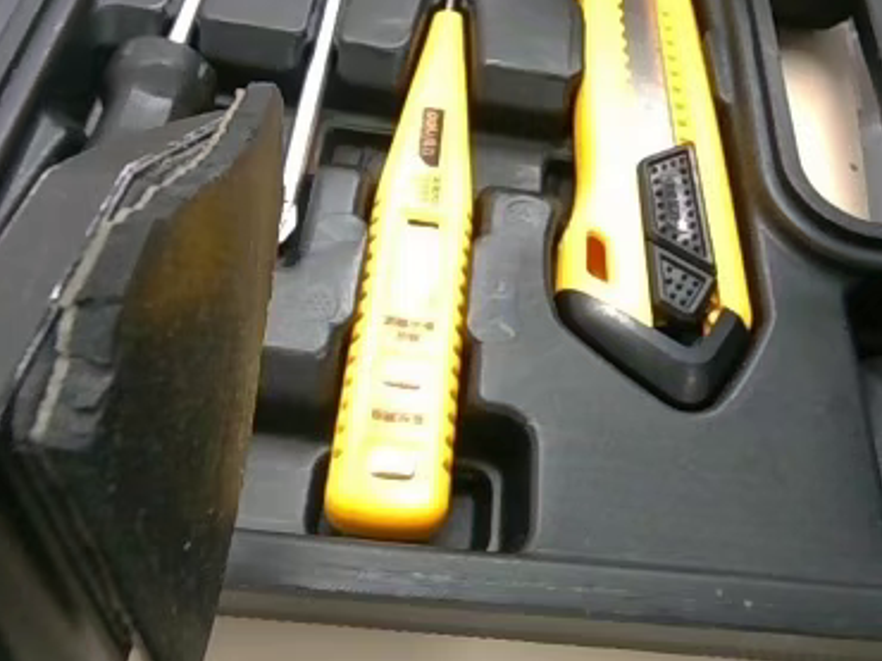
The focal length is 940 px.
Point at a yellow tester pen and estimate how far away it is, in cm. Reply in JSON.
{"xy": [392, 447], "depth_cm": 14.2}
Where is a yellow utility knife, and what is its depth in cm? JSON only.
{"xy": [651, 287], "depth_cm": 16.8}
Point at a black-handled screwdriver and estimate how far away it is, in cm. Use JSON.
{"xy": [158, 82], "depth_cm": 17.3}
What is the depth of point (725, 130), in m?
0.200
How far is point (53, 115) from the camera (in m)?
0.167
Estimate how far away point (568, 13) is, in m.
0.208
